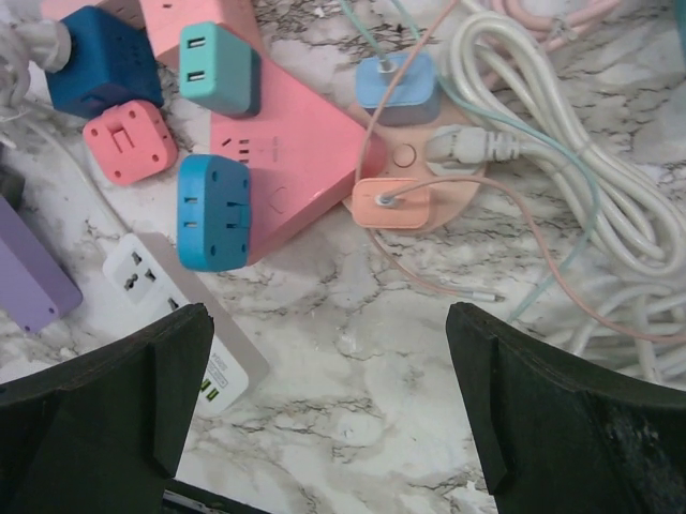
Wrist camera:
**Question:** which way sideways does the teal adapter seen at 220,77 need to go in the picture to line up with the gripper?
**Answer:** right

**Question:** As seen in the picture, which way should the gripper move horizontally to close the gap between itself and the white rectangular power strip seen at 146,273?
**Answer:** left

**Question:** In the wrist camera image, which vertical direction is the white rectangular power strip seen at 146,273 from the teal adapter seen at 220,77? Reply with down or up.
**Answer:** down

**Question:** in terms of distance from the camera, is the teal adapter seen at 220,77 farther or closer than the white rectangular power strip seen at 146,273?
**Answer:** closer

